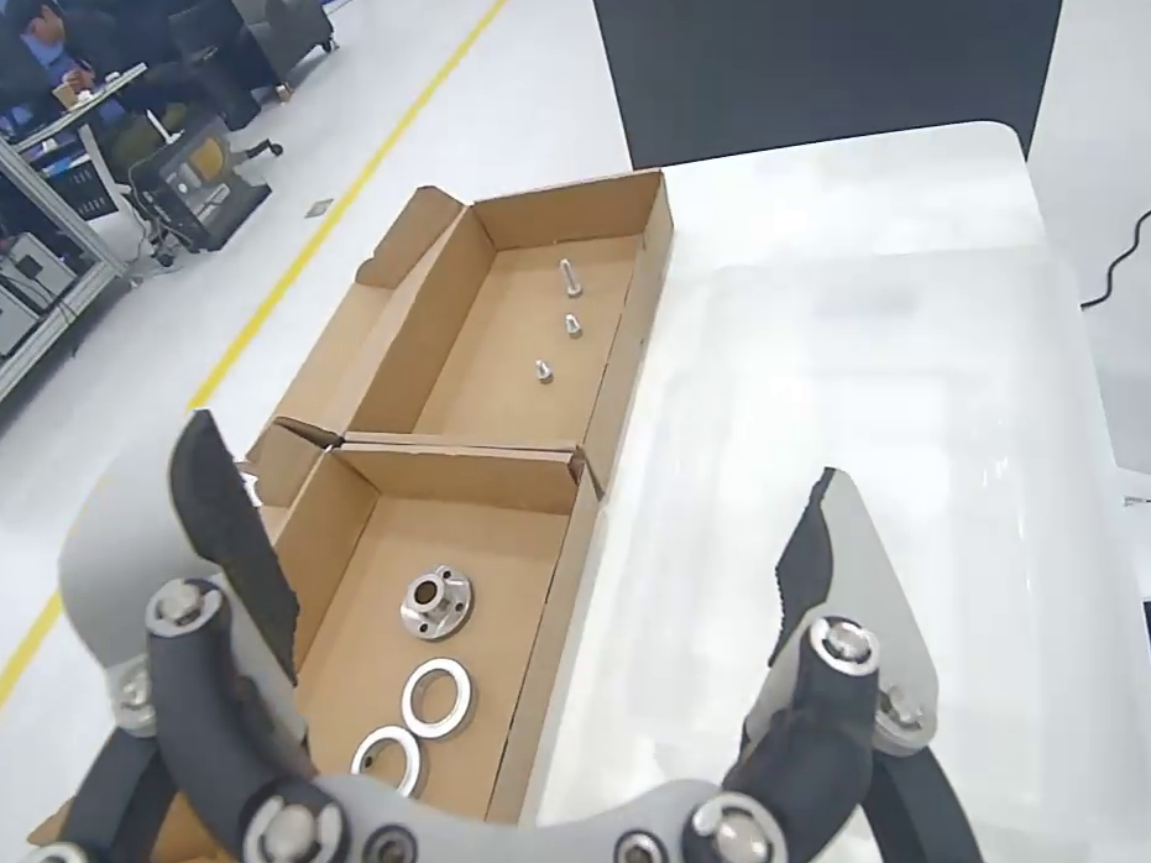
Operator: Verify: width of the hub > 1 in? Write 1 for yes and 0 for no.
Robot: 1
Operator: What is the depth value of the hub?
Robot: 16.3 in
